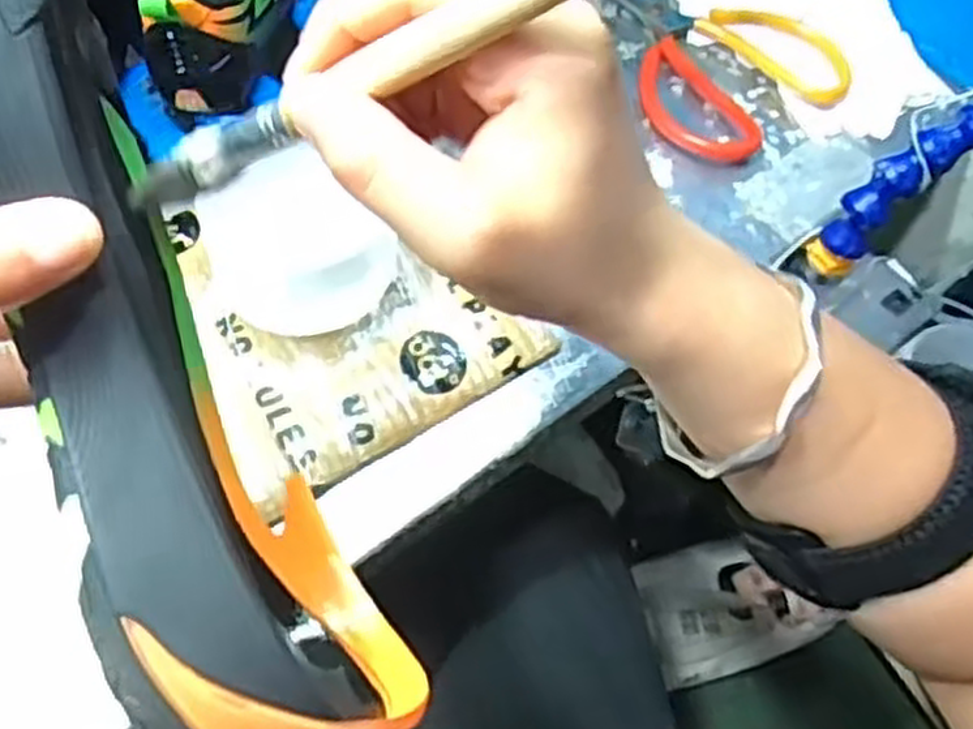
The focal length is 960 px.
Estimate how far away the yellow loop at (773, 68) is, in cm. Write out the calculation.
Opposite edges: (712, 9), (846, 95)
Real span ≈ 10.2 cm
Span in pixels = √((846 − 712)² + (95 − 9)²) = 159 px
Depth = focal length × real span / span in pixels = 960 × 10.2 / 159 = 61.6 cm
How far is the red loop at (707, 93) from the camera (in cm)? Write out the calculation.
Opposite edges: (645, 52), (749, 159)
Real span ≈ 9.3 cm
Span in pixels = √((749 − 645)² + (159 − 52)²) = 149 px
Depth = focal length × real span / span in pixels = 960 × 9.3 / 149 = 59.9 cm
